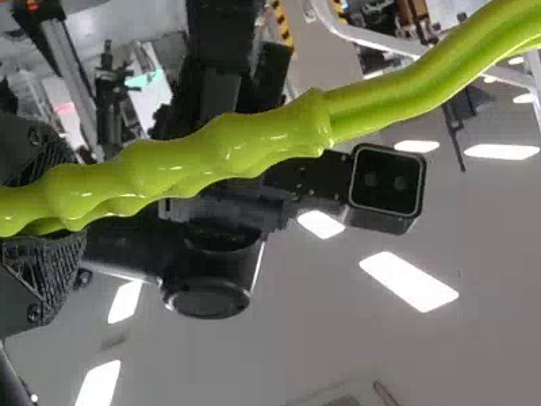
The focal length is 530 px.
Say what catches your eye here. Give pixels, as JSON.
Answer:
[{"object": "green handle", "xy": [172, 165]}]

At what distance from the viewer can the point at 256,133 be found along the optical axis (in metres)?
0.106

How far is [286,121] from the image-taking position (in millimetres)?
105

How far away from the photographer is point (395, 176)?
0.312 meters

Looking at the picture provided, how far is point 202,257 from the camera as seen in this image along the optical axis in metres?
0.359

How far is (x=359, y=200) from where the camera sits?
0.310m

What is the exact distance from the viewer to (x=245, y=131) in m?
0.106

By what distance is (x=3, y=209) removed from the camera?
0.116 meters
